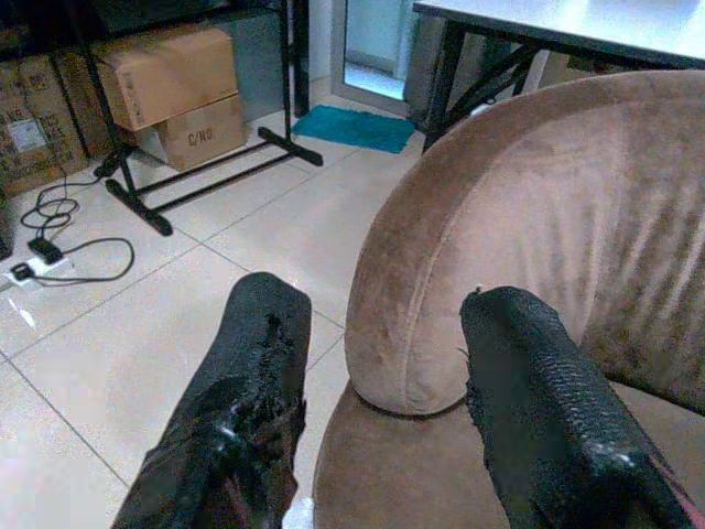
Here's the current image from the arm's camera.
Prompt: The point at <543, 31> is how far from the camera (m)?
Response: around 0.675 metres

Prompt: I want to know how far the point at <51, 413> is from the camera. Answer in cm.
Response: around 91.2 centimetres

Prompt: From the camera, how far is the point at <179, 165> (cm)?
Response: around 158.8 centimetres

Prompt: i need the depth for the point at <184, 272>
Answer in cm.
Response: around 122.7 centimetres

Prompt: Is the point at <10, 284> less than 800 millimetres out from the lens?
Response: nope

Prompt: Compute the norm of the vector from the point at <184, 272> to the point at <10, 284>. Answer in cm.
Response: around 44.7 centimetres

